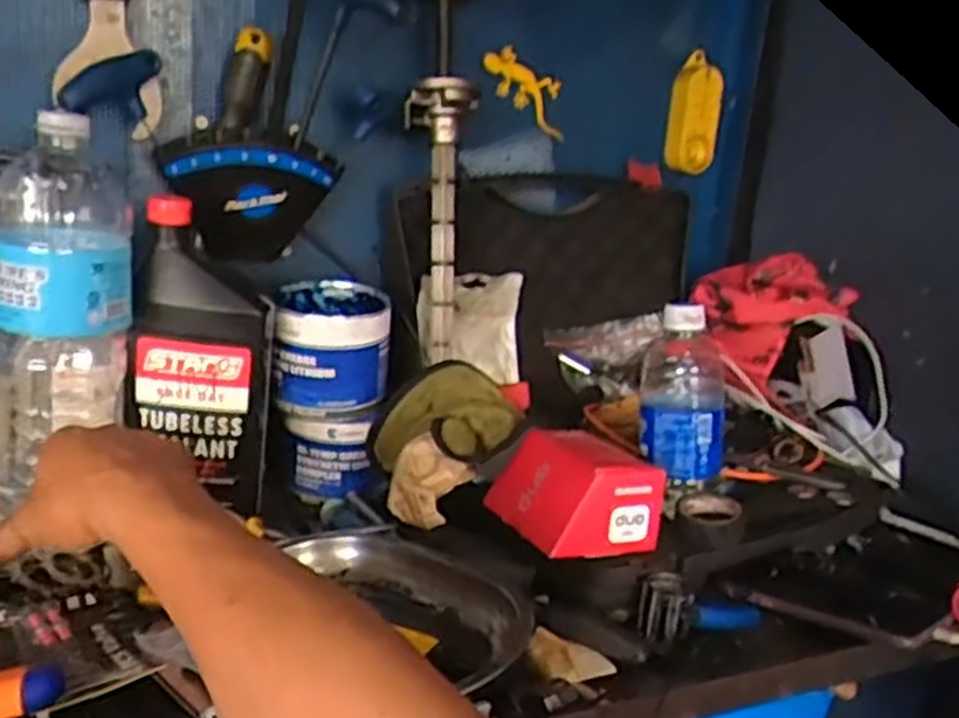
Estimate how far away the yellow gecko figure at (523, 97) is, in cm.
83.4
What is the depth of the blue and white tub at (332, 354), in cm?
73.9
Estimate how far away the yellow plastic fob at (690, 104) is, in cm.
90.2
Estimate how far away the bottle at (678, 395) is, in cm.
66.5
